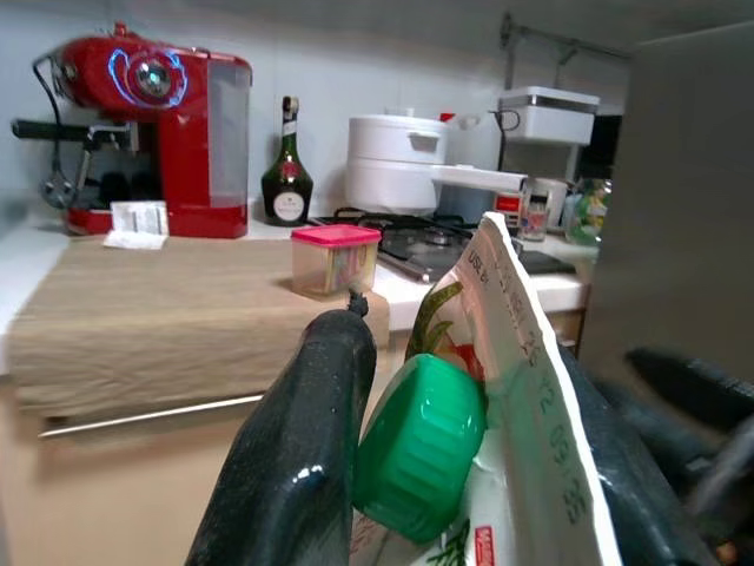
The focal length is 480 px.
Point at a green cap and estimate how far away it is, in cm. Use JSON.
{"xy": [418, 445], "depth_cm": 7.9}
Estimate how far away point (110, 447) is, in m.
0.44
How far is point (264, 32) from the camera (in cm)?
90.0
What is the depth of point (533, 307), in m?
0.08
